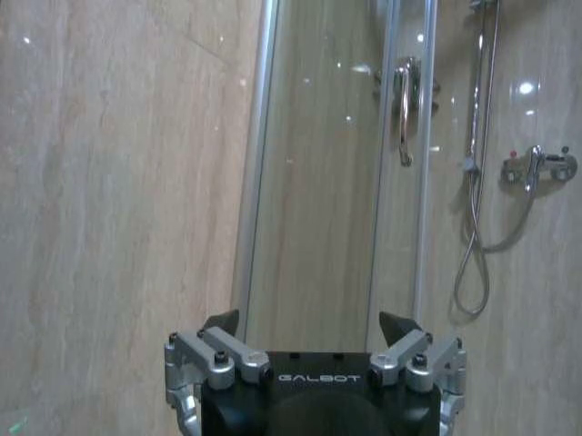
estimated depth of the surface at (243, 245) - 30.4 in
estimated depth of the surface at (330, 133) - 25.7 in
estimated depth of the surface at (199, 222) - 27.9 in
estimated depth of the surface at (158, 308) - 25.4 in
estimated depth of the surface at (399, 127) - 21.7 in
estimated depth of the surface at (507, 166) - 42.7 in
